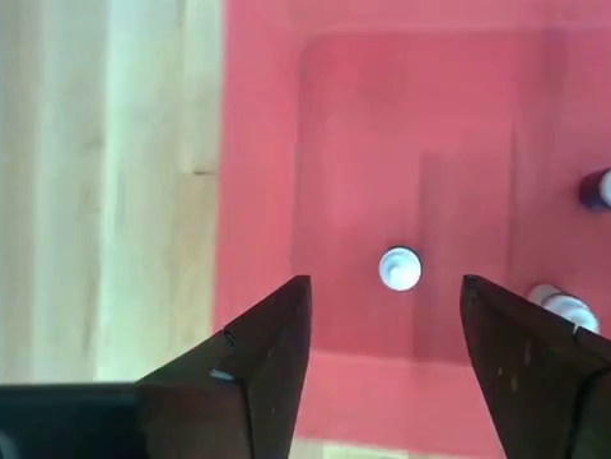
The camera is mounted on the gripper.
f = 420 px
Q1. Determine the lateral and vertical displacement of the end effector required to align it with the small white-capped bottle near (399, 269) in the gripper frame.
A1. right 0.9 cm and down 3.1 cm

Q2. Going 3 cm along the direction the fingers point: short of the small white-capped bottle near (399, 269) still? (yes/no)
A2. yes

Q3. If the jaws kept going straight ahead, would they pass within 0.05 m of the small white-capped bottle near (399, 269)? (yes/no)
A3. yes

